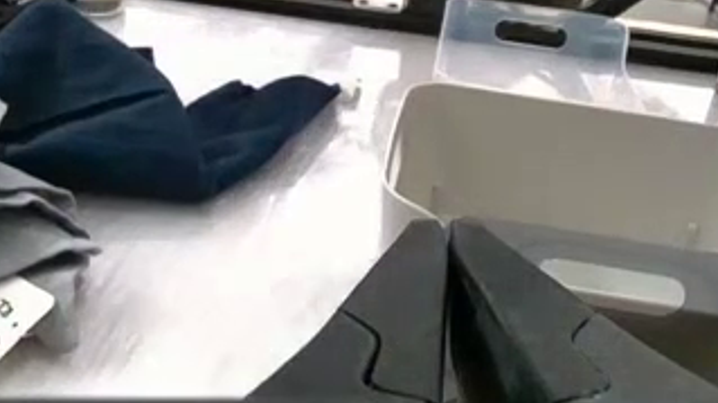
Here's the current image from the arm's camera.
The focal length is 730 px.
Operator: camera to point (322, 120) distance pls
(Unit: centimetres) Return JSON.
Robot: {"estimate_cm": 52.7}
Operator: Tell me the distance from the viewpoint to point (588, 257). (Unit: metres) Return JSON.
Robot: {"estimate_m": 0.293}
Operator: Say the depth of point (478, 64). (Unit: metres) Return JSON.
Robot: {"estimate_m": 0.647}
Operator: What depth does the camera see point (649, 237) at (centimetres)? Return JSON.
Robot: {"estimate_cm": 44.0}
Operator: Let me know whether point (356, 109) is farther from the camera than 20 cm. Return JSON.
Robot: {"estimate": true}
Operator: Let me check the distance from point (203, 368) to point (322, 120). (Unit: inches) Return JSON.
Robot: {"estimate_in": 9.9}
